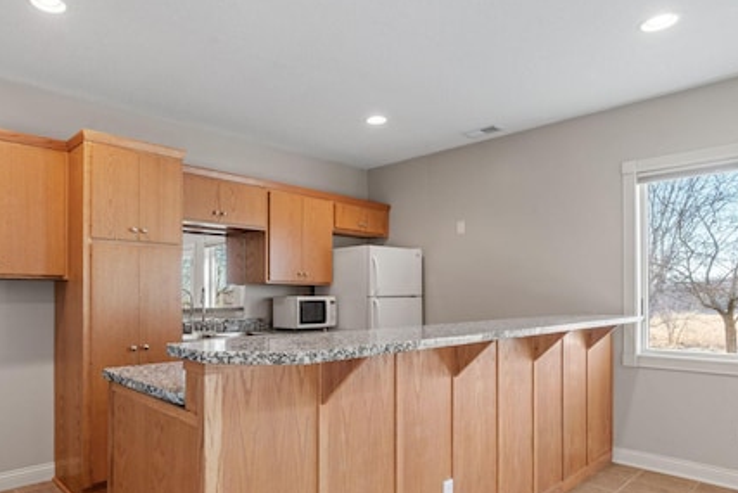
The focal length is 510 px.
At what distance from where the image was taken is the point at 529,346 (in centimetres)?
292

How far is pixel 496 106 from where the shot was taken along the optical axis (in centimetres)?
400

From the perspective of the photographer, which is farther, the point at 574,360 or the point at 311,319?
the point at 311,319

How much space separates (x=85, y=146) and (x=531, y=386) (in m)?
2.94

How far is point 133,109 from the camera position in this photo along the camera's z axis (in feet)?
12.1

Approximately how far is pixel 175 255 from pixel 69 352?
2.97 ft

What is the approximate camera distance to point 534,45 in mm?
3073

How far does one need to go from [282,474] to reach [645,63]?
3.19m

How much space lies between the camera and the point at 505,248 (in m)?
4.64

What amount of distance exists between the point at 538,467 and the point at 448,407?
3.52 ft

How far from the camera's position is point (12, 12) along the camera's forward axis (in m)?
2.40

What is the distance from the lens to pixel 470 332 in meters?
2.05

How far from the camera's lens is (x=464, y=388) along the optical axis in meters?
2.36

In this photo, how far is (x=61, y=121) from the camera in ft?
10.9

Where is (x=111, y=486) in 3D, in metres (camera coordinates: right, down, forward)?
(-0.98, 0.92, 1.77)

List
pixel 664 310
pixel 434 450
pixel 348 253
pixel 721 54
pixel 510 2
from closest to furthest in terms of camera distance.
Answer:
pixel 434 450 → pixel 510 2 → pixel 721 54 → pixel 664 310 → pixel 348 253

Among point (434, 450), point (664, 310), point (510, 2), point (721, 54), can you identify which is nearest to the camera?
point (434, 450)

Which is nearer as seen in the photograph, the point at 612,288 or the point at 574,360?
the point at 574,360

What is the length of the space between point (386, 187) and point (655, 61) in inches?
108

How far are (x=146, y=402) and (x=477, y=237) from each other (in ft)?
12.2

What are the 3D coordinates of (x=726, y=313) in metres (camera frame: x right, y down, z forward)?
(2.35, 0.47, 3.74)

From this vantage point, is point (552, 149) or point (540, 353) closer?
point (540, 353)

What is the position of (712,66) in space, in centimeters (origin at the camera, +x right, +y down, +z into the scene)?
(203, -106, 350)
